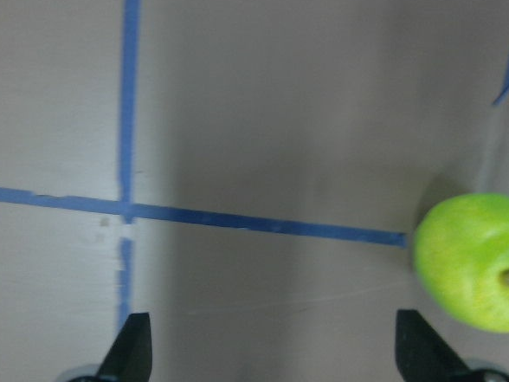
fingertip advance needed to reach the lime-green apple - 9 cm
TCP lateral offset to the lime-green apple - right 13 cm
